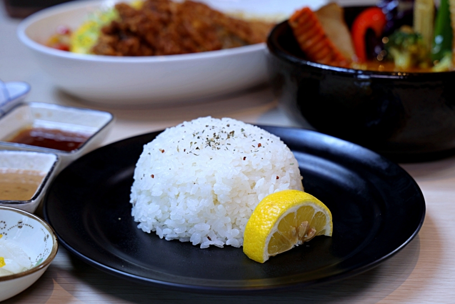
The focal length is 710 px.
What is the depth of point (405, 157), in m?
0.506
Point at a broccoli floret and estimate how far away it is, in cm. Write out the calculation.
Pixel: (406, 48)
Edges: (391, 34), (425, 64)
Size in pixels = sqrt((425 - 391)^2 + (64 - 34)^2) = 45 px
Real size: about 3.7 cm
Depth = focal length * real size / size in pixels = 710 * 3.7 / 45 = 58.4 cm
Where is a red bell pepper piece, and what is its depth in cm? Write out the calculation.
Pixel: (362, 28)
Edges: (357, 59), (376, 7)
Size in pixels = sqrt((376 - 357)^2 + (59 - 7)^2) = 55 px
Real size: about 4.8 cm
Depth = focal length * real size / size in pixels = 710 * 4.8 / 55 = 62.0 cm
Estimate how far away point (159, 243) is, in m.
0.411
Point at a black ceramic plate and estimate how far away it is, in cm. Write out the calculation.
Pixel: (155, 260)
Edges: (52, 225), (423, 214)
Size in pixels = sqrt((423 - 52)^2 + (225 - 214)^2) = 371 px
Real size: about 21.8 cm
Depth = focal length * real size / size in pixels = 710 * 21.8 / 371 = 41.7 cm
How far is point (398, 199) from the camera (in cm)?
42.6
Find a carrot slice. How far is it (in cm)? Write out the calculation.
Pixel: (315, 39)
Edges: (294, 12), (342, 66)
Size in pixels = sqrt((342 - 294)^2 + (66 - 12)^2) = 72 px
Real size: about 5.8 cm
Depth = focal length * real size / size in pixels = 710 * 5.8 / 72 = 57.2 cm
